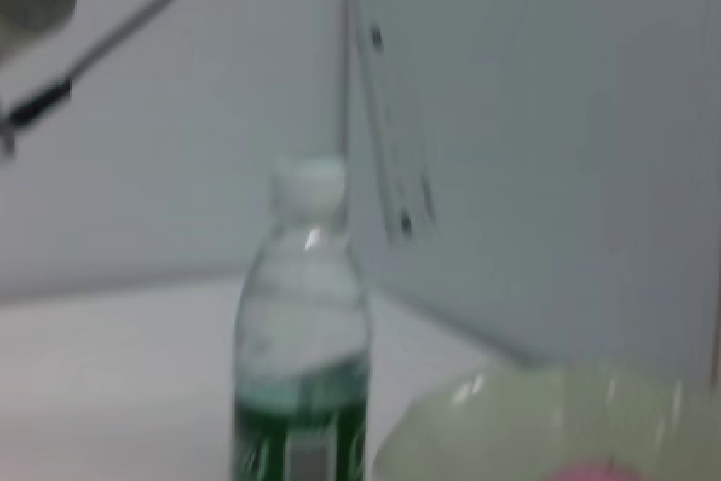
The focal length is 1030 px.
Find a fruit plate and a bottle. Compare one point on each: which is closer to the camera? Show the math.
Fruit plate: at (478, 442), depth ≈ 50.3 cm
Bottle: at (302, 318), depth ≈ 42.4 cm
Compare the depths: 42.4 < 50.3
Answer: bottle
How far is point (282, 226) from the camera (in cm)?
43.1
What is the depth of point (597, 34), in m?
0.653
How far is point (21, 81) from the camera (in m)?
0.801
